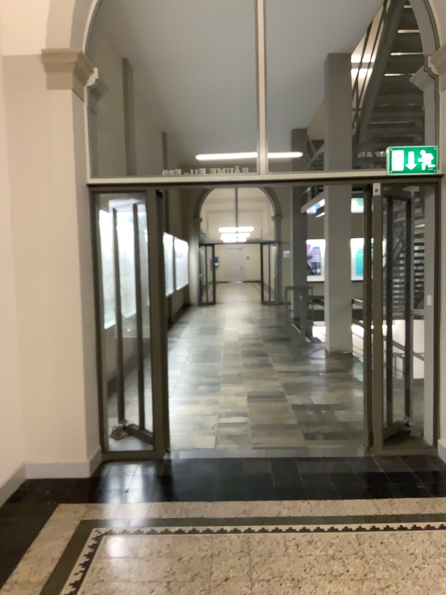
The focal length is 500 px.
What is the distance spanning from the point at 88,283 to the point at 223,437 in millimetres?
1760

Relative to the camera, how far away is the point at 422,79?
3.89 m

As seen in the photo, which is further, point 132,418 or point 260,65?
point 132,418

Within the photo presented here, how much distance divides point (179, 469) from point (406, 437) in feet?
6.48

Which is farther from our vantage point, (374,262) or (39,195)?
(374,262)

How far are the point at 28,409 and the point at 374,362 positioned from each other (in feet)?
8.55

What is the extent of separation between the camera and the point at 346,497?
10.5 ft

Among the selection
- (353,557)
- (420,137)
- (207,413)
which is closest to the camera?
(353,557)

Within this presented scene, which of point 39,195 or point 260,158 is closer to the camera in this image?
point 39,195

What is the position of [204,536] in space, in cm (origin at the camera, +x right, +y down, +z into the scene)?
(-10, 137, 280)

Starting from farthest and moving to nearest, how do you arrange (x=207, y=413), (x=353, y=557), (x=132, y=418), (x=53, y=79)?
(x=207, y=413), (x=132, y=418), (x=53, y=79), (x=353, y=557)

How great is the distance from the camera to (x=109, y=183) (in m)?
3.78

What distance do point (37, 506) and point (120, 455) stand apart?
2.77 ft

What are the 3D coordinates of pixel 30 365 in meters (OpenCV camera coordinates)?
(-1.37, 0.53, 3.56)

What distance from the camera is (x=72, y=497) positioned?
3268 mm

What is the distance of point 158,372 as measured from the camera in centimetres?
396

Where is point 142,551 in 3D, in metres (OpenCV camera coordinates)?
(-0.43, 1.38, 2.67)

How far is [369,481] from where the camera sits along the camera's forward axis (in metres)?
3.43

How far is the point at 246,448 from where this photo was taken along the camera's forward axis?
4.07 meters

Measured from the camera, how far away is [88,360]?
3.70 metres

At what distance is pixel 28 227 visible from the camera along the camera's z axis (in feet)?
11.5

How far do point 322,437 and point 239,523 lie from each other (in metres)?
1.57

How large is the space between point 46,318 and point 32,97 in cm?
153
